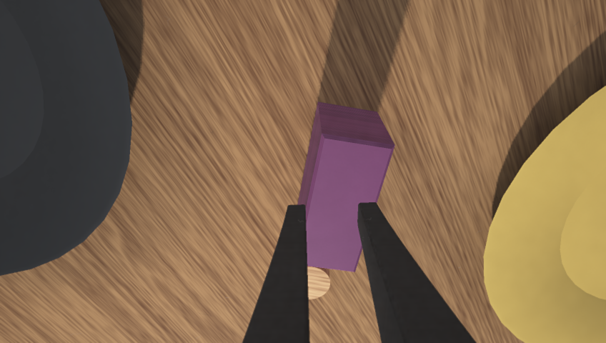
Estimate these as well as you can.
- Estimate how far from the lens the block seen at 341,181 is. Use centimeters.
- 15.8 cm.
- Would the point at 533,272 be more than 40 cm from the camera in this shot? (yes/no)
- No.
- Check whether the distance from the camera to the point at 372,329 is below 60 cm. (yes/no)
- Yes.
